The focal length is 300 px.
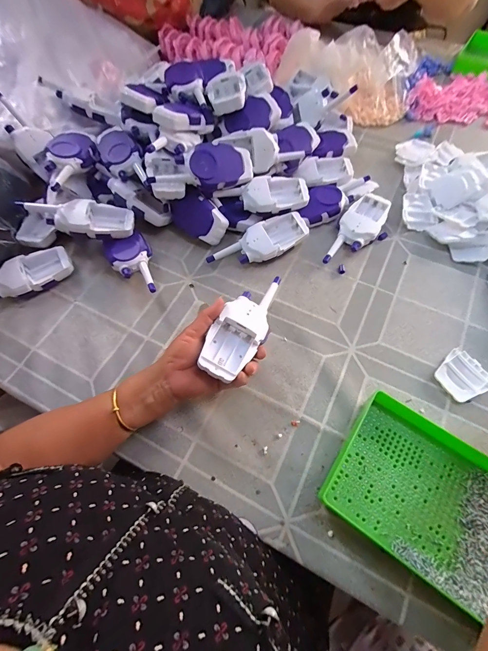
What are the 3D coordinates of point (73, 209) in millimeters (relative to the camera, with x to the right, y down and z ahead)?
(-249, -168, 441)

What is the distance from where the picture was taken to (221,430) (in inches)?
15.06

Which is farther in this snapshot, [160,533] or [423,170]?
[423,170]

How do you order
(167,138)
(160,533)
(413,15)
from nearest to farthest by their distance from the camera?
(160,533), (167,138), (413,15)

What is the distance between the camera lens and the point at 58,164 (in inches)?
17.34

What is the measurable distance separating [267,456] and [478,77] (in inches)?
32.72

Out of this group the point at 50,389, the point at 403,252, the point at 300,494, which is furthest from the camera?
the point at 403,252

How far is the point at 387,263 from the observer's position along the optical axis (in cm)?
48.4

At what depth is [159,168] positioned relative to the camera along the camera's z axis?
472mm

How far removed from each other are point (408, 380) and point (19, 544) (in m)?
0.426

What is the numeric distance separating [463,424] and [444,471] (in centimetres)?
6.8

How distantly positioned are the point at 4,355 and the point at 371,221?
0.583 metres

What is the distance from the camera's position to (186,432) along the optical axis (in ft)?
1.247

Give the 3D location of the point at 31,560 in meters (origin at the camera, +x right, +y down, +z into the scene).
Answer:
(-0.124, 0.137, 0.177)

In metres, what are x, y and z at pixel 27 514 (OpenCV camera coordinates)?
(-0.143, 0.125, 0.200)

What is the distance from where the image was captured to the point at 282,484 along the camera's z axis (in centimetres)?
35.4

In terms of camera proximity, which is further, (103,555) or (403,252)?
(403,252)

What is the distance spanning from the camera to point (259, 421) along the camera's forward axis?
38.8 cm

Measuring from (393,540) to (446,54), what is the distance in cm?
96.4

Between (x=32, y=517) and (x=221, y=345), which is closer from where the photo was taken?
(x=32, y=517)

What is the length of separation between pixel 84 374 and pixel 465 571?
1.596 feet

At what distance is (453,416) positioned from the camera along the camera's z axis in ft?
1.259

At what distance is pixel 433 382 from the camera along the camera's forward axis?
40.3 centimetres
